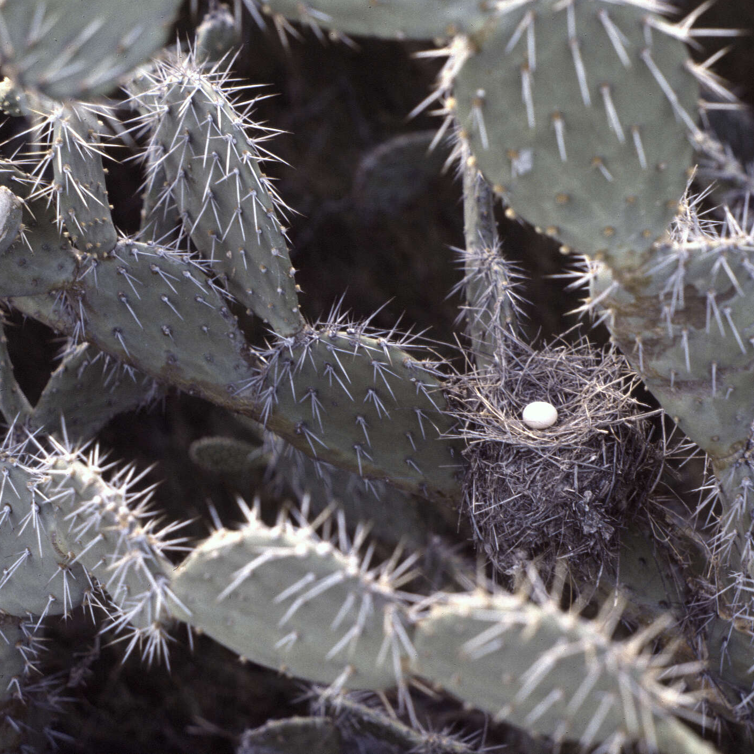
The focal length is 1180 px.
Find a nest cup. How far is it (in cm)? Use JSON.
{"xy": [555, 458], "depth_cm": 75.0}
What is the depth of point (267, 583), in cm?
58.8
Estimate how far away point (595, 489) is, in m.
0.748
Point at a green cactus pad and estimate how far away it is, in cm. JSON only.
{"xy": [217, 185], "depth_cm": 73.7}
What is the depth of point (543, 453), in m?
0.755
